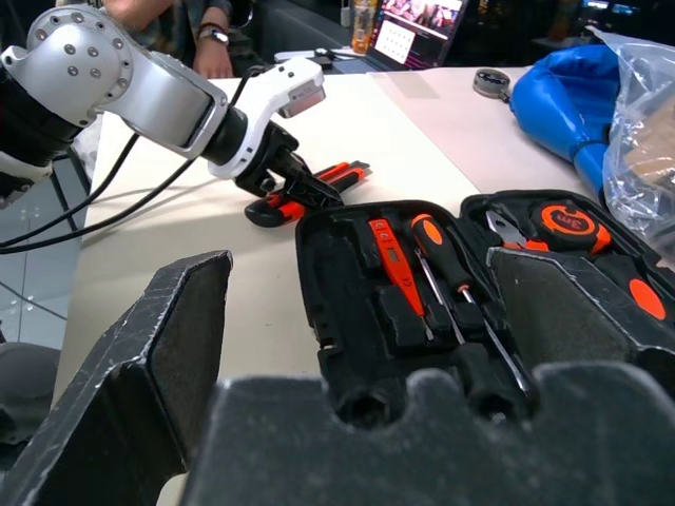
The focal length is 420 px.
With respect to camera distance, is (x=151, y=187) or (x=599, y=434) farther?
(x=151, y=187)

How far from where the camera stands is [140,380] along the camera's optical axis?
58 millimetres

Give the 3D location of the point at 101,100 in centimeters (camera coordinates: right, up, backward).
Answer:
(-14.1, 9.2, -25.6)

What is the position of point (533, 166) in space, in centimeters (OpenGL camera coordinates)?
(24.3, 10.0, -49.8)

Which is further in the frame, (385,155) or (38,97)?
(385,155)

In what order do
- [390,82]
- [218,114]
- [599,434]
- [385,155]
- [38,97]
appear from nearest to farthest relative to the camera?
[599,434] < [38,97] < [218,114] < [385,155] < [390,82]

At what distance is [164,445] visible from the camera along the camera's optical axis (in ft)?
0.208

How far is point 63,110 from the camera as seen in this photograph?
0.808ft

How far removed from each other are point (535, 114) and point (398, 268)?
32.6cm

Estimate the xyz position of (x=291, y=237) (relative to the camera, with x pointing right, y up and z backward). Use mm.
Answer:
(-35, 11, -369)

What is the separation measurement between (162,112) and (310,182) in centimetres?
13.2

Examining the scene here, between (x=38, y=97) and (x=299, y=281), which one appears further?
(x=299, y=281)

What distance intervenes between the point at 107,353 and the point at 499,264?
0.081 meters

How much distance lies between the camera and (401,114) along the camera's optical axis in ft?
1.900

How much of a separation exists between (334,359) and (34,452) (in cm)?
22.1

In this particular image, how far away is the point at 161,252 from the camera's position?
1.112 feet

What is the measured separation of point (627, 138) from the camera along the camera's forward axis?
36.9 centimetres

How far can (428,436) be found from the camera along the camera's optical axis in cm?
4.3

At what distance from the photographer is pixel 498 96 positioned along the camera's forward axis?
0.644 meters

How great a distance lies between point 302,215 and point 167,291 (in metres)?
0.319

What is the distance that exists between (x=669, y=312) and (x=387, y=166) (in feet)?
0.937

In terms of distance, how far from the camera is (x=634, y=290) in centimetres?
30.7

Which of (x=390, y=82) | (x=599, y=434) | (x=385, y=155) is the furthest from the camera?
(x=390, y=82)
